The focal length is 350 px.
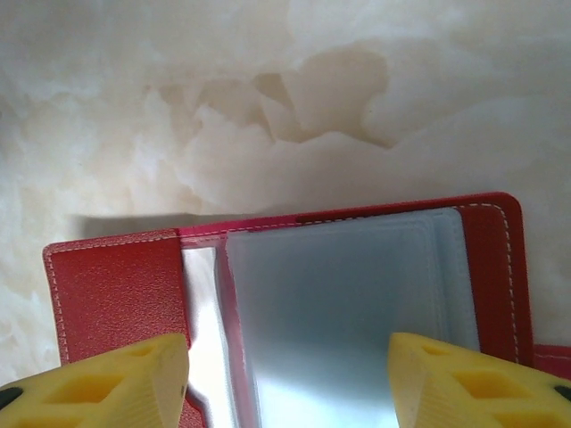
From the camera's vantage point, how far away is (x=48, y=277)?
134 millimetres

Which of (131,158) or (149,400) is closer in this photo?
(149,400)

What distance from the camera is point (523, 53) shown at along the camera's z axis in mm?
83

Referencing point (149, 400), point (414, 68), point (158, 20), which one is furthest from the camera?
point (158, 20)

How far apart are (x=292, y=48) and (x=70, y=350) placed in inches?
5.39

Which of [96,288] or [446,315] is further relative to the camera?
[96,288]

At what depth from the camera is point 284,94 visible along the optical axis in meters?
0.106

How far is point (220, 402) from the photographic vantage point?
0.396 feet

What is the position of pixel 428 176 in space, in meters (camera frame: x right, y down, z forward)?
(0.039, -0.011, 0.095)

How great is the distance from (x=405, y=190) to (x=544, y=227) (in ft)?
0.114

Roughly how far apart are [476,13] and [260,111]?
6.2 centimetres

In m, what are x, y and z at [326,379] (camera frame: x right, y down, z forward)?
(0.012, 0.047, 0.102)

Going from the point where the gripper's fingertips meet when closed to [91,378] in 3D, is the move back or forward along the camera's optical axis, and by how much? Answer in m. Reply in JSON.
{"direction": "back", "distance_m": 0.022}

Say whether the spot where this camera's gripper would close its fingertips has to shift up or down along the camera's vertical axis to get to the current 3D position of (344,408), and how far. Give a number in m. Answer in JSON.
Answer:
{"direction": "down", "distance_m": 0.020}

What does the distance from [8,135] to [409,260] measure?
0.171 m

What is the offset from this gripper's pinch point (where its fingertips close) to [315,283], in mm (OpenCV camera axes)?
(8, -17, 6)

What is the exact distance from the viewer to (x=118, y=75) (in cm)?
12.6

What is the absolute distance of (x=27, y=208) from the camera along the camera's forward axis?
0.154m

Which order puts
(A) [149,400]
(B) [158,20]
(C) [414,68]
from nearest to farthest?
(A) [149,400] < (C) [414,68] < (B) [158,20]

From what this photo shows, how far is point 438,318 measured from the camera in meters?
0.091

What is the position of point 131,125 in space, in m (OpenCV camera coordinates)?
(-0.056, -0.034, 0.127)

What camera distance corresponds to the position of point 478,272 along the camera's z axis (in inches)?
3.50

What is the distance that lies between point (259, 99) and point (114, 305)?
90 millimetres

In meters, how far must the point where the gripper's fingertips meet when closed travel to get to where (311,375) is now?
0.017

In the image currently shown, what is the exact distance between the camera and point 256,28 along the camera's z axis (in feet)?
0.346

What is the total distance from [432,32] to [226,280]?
3.62 inches
